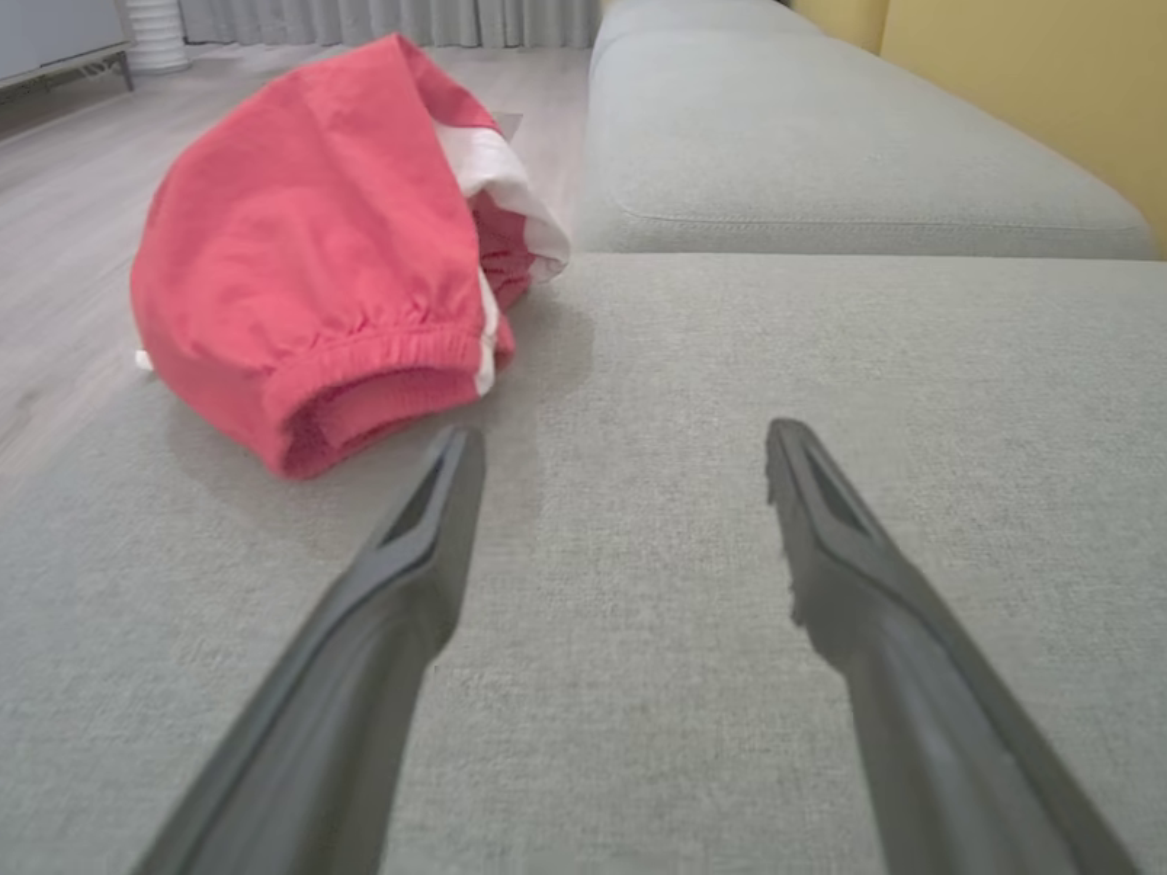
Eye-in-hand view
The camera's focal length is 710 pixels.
the red garment - width (m) = 0.172
